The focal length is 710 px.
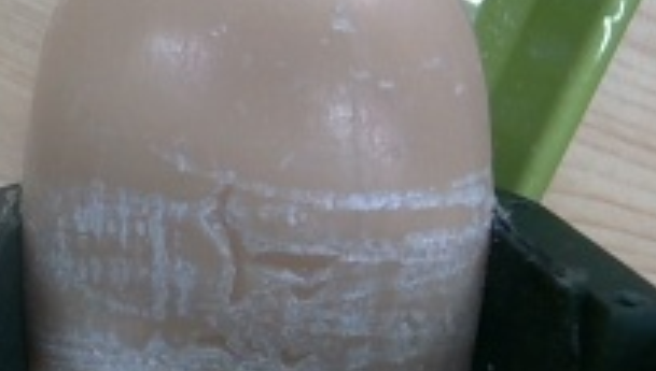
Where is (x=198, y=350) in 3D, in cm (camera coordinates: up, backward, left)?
(-1.7, -7.0, 1.3)

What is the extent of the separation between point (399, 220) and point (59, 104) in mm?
35

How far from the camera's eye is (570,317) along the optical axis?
74 millimetres

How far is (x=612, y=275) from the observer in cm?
7.7

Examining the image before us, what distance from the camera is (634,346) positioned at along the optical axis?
0.236ft

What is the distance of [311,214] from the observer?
0.220 ft

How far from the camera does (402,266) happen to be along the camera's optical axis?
72mm

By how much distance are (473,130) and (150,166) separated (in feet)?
0.113

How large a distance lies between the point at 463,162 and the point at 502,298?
0.019 m

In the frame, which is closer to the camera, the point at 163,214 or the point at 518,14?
the point at 163,214

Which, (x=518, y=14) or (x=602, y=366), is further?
(x=518, y=14)

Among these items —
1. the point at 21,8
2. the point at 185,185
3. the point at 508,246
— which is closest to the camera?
the point at 185,185

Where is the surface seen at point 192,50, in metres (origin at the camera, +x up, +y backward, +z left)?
(0.012, -0.062, 0.012)

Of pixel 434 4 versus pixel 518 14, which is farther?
pixel 518 14

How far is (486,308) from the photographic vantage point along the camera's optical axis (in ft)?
0.290

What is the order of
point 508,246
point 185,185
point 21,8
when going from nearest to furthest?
point 185,185, point 508,246, point 21,8

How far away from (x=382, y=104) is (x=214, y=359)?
3.0 centimetres

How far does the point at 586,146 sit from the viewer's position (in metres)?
0.190

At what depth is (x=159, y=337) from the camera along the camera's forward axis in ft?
0.227

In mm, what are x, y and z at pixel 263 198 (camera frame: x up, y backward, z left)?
(-1, -66, 6)

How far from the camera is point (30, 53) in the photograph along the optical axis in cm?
14.7
